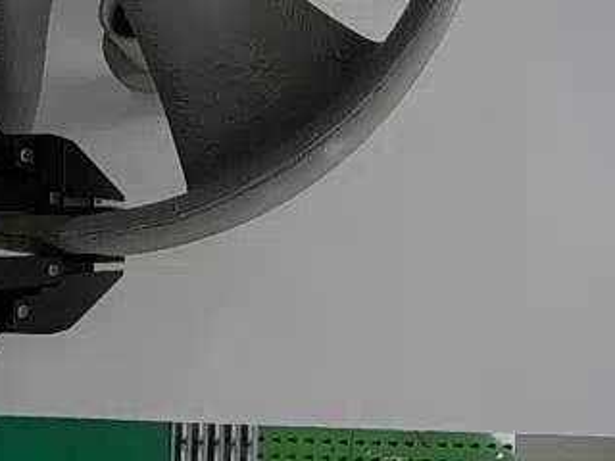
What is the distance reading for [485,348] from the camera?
0.369m

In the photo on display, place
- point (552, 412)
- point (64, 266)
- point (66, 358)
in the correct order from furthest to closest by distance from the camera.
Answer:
1. point (552, 412)
2. point (66, 358)
3. point (64, 266)

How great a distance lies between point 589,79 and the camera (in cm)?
38.0

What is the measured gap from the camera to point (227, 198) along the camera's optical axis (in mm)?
123

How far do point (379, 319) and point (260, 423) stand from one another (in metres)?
0.137

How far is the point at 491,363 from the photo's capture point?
36.9cm

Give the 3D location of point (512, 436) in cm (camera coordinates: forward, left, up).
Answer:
(123.9, -60.5, -61.3)

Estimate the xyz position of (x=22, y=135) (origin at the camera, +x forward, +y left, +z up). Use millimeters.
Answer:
(114, 81, 27)

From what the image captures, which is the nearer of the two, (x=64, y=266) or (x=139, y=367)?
(x=64, y=266)

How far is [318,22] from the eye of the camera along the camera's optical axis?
0.493ft

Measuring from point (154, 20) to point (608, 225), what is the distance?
40.4cm

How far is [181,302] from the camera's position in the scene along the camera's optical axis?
13.91 inches

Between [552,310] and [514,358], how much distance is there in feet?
0.179

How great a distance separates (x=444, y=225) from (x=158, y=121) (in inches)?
10.46

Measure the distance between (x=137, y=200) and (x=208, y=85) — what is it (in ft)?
0.774

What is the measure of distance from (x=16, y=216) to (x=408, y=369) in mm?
323

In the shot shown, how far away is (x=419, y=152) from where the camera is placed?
369mm

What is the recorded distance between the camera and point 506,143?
374 mm

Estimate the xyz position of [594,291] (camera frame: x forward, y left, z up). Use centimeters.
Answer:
(37.5, -25.5, -5.4)

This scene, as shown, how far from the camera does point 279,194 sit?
0.128m

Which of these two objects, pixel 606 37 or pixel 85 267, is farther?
pixel 606 37

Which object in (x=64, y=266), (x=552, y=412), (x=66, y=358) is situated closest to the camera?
(x=64, y=266)

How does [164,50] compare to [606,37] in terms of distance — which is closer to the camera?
[164,50]
